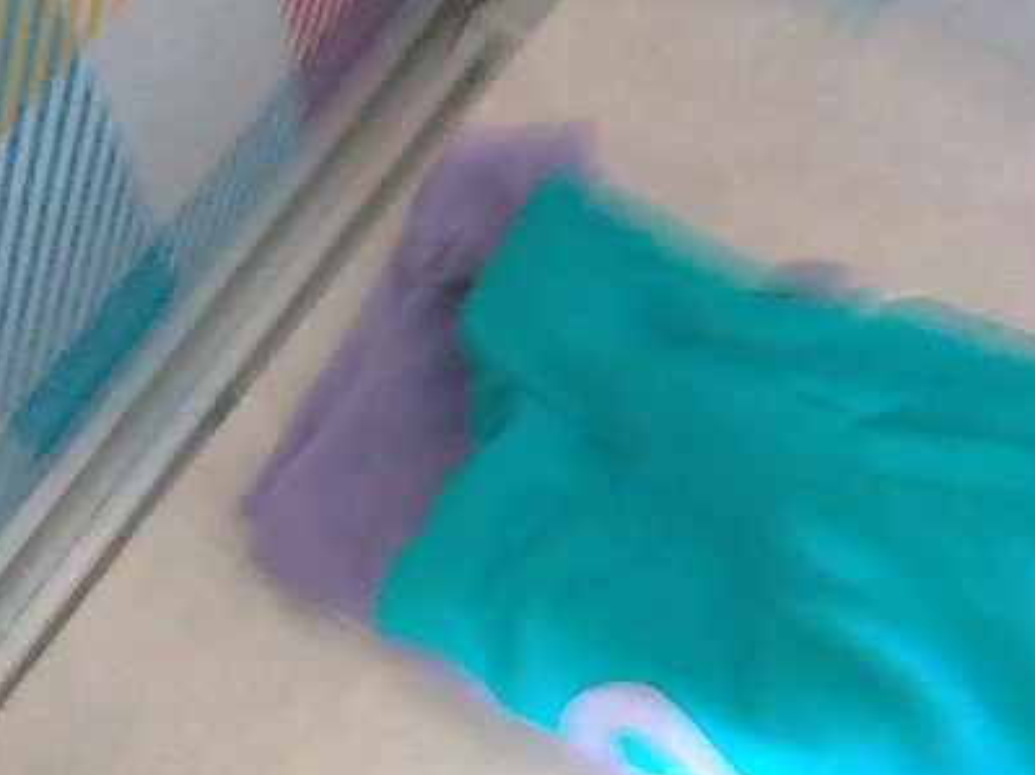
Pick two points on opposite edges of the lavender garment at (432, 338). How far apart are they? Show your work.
True size ~ 15.8 cm
Opposite edges: (290, 591), (551, 128)
Size in the image = sqrt((551 - 290)**2 + (591 - 128)**2) = 531 px
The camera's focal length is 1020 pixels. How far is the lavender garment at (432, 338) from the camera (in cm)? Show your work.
Depth = focal length * true size / size in the image = 1020 * 15.8 / 531 = 30.4 cm
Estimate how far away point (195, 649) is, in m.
0.302
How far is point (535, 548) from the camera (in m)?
0.246
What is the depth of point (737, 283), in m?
0.271
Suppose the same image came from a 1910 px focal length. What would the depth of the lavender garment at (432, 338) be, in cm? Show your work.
Depth = focal length * true size / size in the image = 1910 * 15.8 / 531 = 56.8 cm
